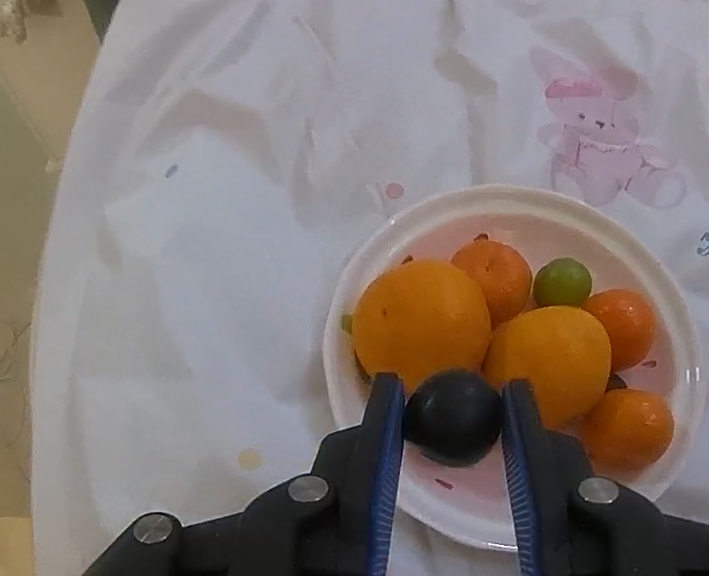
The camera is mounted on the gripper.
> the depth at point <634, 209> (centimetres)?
approximately 29.4 cm
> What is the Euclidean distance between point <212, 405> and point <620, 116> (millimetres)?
approximately 332 mm
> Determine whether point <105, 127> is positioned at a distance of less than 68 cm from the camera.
yes
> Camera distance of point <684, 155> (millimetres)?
approximately 307 mm
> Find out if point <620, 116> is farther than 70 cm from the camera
no
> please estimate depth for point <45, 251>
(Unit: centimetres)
approximately 30.4 cm
